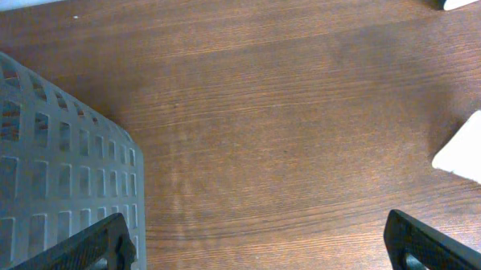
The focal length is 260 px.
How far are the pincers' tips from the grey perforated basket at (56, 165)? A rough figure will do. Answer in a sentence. Measured at the fingertips, my distance to the grey perforated basket at (56, 165) is 19 cm.
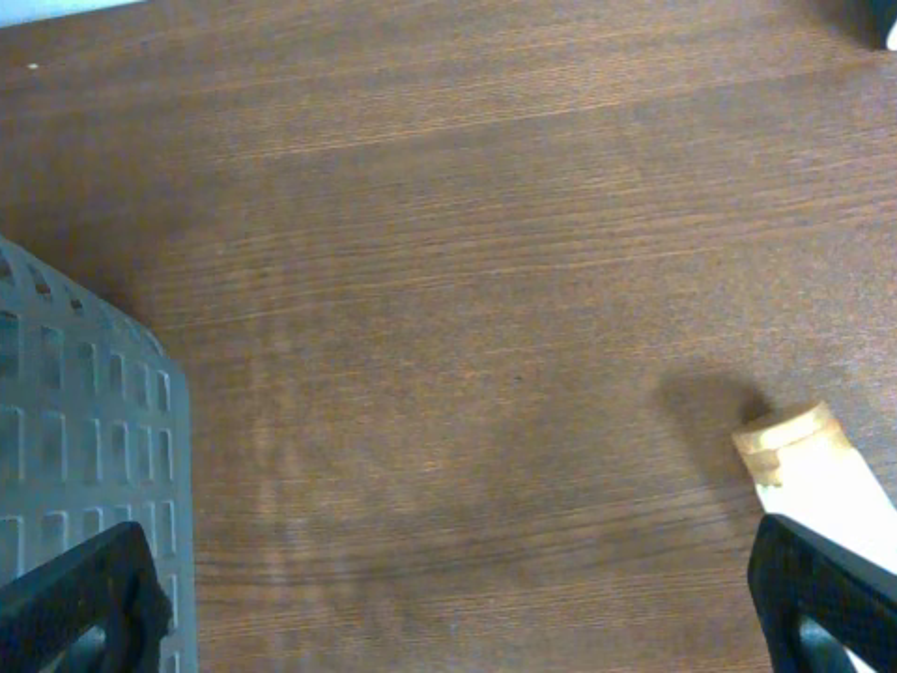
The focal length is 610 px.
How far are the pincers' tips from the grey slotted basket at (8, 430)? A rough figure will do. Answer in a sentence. Measured at the fingertips, my distance to the grey slotted basket at (8, 430) is 19 cm.
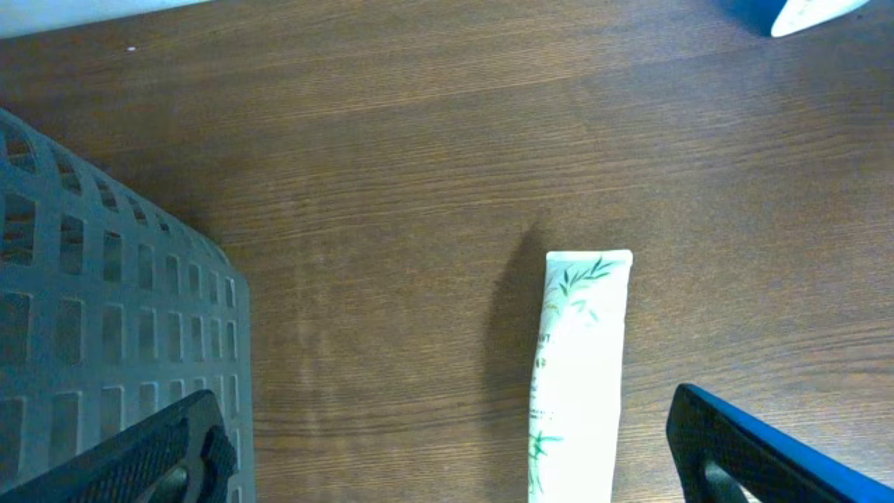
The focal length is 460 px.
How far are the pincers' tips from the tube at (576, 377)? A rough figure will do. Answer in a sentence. Measured at the fingertips, my distance to the tube at (576, 377) is 22 cm.
